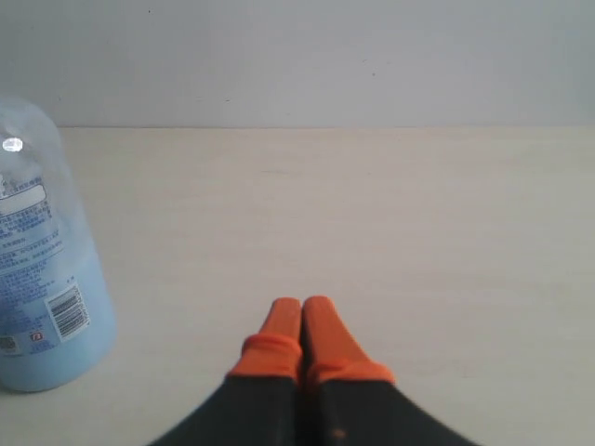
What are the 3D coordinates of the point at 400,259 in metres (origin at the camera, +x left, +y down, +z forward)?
(-0.096, 0.051, 0.426)

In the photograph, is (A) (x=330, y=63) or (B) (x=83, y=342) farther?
(A) (x=330, y=63)

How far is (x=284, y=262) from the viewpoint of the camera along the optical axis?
42.4cm

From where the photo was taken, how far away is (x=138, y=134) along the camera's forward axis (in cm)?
67.4

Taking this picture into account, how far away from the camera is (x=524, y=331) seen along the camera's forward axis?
1.153 feet

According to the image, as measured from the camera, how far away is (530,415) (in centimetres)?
29.2

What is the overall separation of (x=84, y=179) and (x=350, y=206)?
0.32 metres

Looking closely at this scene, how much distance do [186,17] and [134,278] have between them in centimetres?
37.4

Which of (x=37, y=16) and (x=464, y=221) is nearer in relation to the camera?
(x=464, y=221)

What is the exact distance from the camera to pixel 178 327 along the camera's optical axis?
35.8 centimetres

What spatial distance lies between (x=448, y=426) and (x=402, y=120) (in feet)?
1.58

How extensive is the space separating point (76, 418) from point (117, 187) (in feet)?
1.00

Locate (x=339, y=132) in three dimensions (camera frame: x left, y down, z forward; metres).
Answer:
(-0.064, -0.108, 0.677)

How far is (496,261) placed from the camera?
1.381 feet

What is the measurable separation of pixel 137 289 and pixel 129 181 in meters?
0.20

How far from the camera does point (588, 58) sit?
626 millimetres

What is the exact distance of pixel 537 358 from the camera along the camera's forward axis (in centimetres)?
33.0

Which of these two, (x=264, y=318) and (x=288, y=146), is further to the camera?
(x=288, y=146)

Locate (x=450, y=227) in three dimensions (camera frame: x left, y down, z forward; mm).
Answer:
(-157, 22, 469)

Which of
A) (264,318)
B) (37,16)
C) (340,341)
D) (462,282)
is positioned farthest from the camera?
(37,16)

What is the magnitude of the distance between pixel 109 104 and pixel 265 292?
446 mm

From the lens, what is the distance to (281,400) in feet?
0.24

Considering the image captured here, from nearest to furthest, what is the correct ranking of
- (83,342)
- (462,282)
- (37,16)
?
(83,342) < (462,282) < (37,16)
